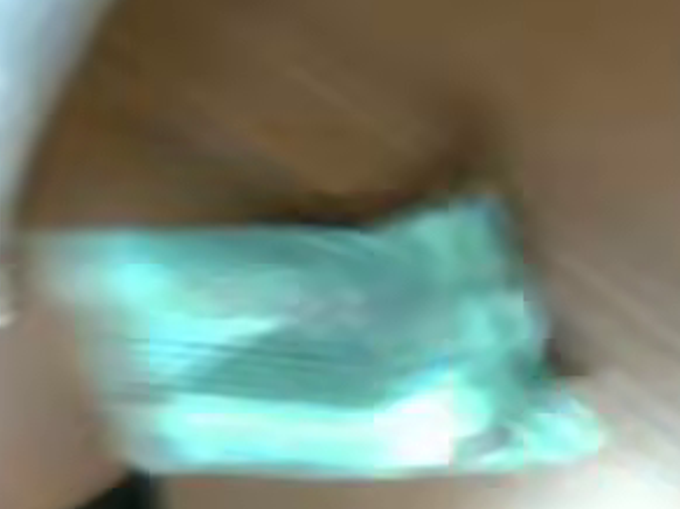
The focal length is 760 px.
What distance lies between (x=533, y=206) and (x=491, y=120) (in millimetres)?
26

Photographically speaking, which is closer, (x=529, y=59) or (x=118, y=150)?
(x=529, y=59)

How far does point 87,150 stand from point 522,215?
12.9cm

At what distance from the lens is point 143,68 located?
0.221 meters

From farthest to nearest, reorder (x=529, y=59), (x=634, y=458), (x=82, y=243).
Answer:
(x=82, y=243) > (x=634, y=458) > (x=529, y=59)

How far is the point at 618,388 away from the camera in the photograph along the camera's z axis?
8.14 inches

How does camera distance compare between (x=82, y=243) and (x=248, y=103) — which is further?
(x=82, y=243)

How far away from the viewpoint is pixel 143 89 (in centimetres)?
22.3

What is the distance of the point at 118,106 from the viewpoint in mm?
227

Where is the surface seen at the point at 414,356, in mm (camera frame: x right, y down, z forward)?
(22, 28, 212)

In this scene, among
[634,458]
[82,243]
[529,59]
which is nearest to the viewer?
[529,59]

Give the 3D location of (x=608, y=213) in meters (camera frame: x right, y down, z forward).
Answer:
(0.071, -0.011, 0.192)

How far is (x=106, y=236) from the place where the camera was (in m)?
0.244

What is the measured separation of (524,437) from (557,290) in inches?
1.82

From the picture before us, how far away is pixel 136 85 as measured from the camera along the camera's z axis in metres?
0.223

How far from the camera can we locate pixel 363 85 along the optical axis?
0.202 m

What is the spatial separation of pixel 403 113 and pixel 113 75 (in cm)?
8.5

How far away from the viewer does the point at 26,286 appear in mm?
259

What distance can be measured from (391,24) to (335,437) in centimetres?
12.1

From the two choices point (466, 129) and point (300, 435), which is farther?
point (300, 435)

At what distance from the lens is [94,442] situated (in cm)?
27.3

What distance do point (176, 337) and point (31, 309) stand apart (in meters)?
0.055

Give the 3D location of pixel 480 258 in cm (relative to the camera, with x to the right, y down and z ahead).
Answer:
(3.9, 0.1, 20.5)
